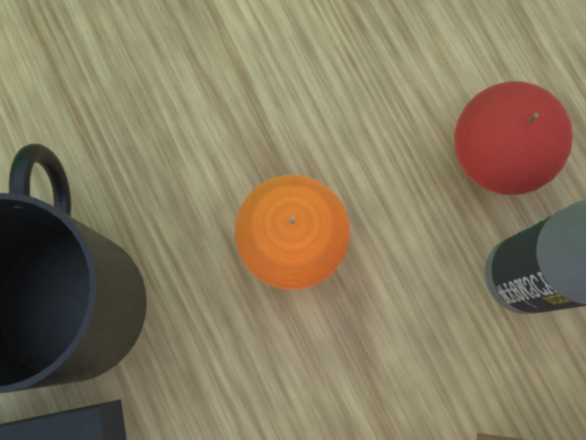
### Camera distance of the spot at (56, 176)?
The spot at (56, 176) sits about 38.2 cm away.

### For this image, is the mug at (59, 286) less than 20 cm away from the camera? (Y/N)
N.

### From the camera, how far is the spot at (286, 354)?
Depth: 40.5 cm.

